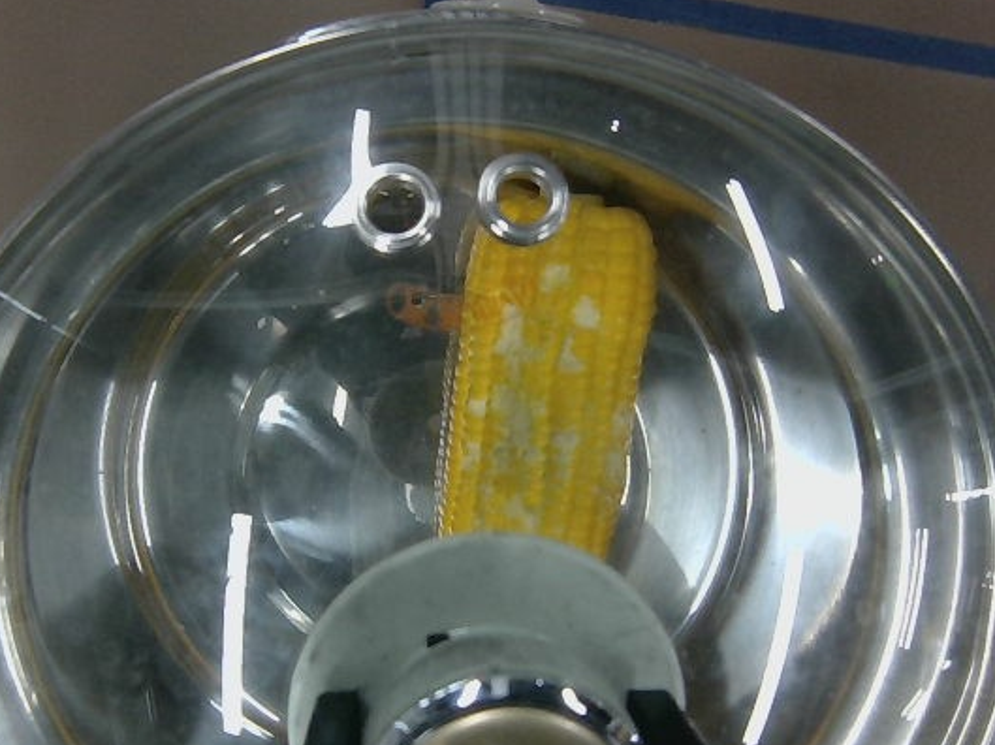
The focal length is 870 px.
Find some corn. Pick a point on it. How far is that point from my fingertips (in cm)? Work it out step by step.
Where the fingertips would meet: pixel (493, 738), depth ≈ 16.0 cm
Corn: pixel (561, 309), depth ≈ 21.7 cm
Forward = object depth - fingertip depth = 21.7 - 16.0 = 5.7 cm
Right of the fingertips ≈ 2.1 cm
Down from the fingertips ≈ -8.6 cm
Total distance = √(forward² + right² + down²) = √(5.7² + 2.1² + (-8.6)²) = 10.5 cm
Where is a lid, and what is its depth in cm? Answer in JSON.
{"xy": [168, 427], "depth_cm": 25.6}
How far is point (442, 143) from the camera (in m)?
0.195
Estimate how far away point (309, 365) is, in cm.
27.6
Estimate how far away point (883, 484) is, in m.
0.199
